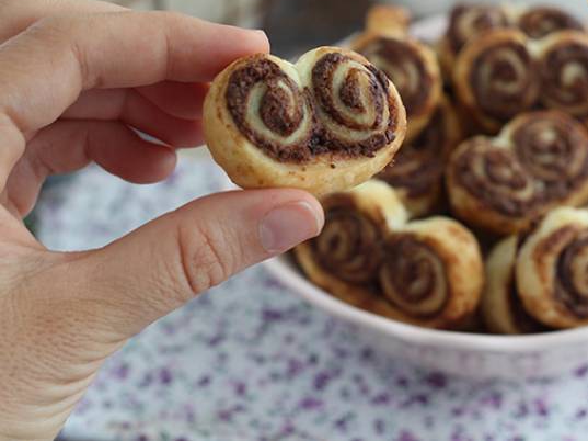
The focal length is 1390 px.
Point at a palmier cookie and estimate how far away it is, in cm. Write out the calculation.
Pixel: (303, 120)
Opposite edges: (205, 122), (404, 120)
Apparent span = √((404 - 205)² + (122 - 120)²) = 199 px
Physical span ≈ 5.4 cm
Depth = focal length × physical span / apparent span = 1390 × 5.4 / 199 = 37.7 cm
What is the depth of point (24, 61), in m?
0.37
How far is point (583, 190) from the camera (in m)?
0.52
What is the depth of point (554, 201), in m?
0.51
